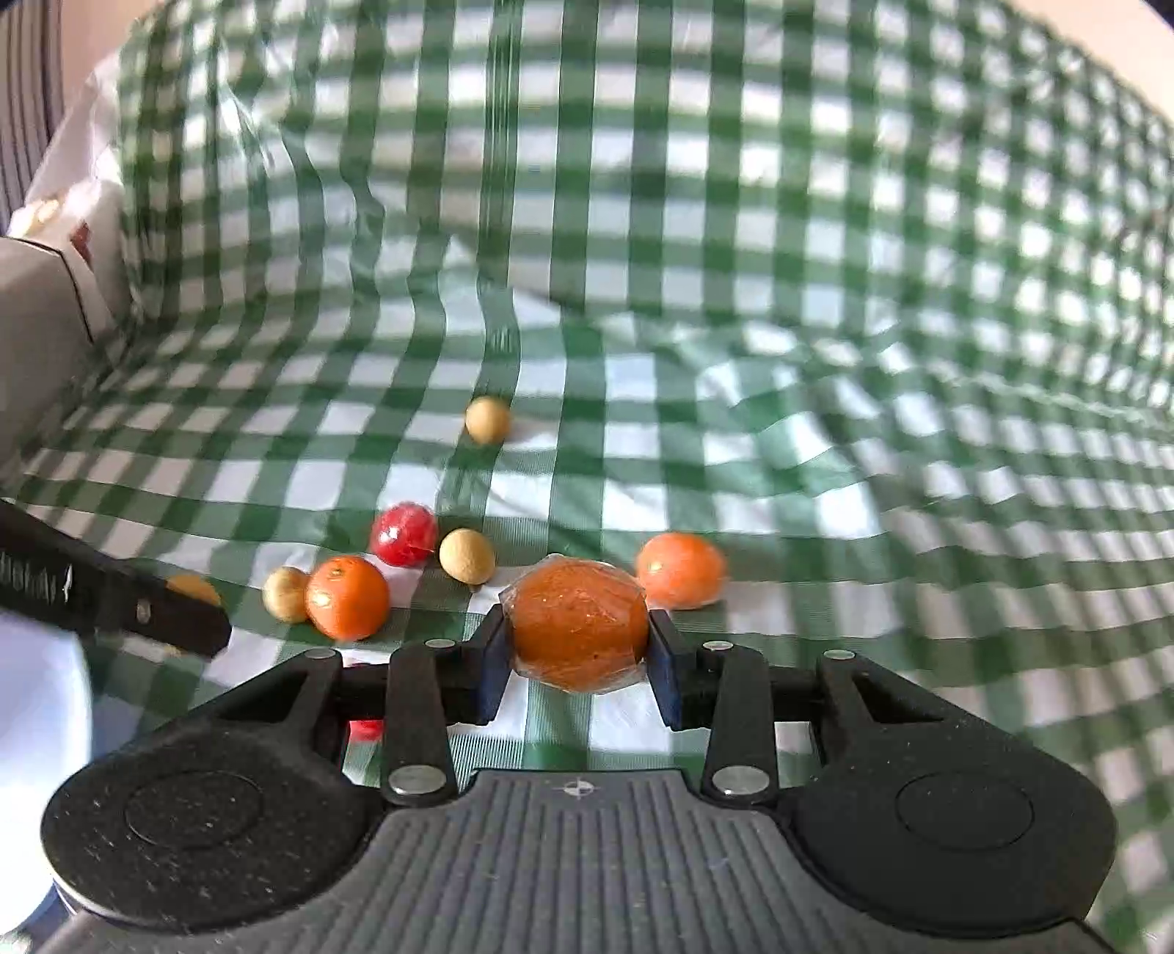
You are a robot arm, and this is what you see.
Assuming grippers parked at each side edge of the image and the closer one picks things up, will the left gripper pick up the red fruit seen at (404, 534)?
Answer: Yes.
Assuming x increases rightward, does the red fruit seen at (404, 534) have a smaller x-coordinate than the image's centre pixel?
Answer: Yes.
